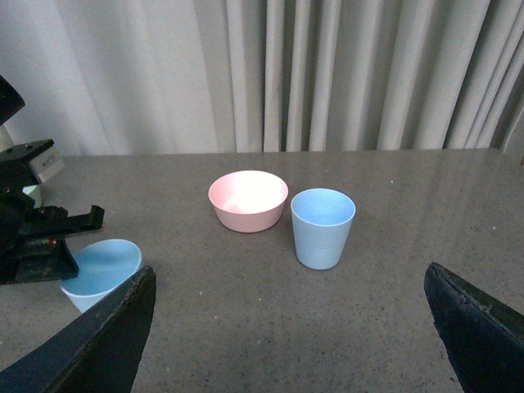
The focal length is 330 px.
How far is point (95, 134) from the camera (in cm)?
71.4
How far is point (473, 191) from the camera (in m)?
0.582
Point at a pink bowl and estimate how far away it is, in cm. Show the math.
Location: (248, 198)
Endpoints: (211, 201), (284, 201)
Size in pixels = 284 - 211 = 73 px
True size ≈ 11.3 cm
Distance = focal length * true size / size in pixels = 330 * 11.3 / 73 = 51.1 cm
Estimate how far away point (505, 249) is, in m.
0.453
